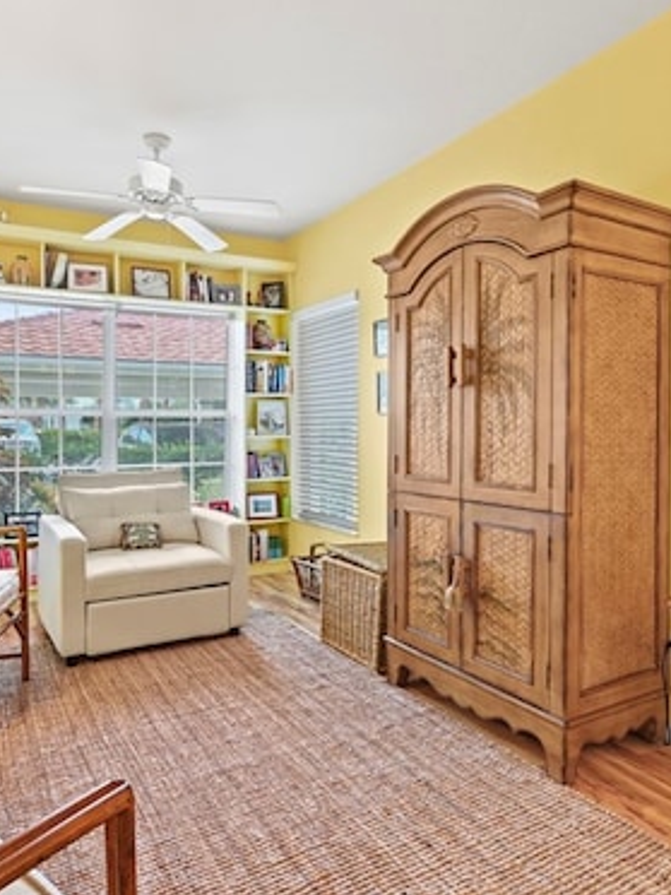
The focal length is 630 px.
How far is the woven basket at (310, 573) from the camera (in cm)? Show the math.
Endpoints: (318, 543), (311, 602)
Actual size ≈ 39.4 cm
Apparent size = √((318 − 311)² + (602 − 543)²) = 59 px
Distance from the camera = focal length × actual size ÷ apparent size = 630 × 39.4 ÷ 59 = 420.7 cm
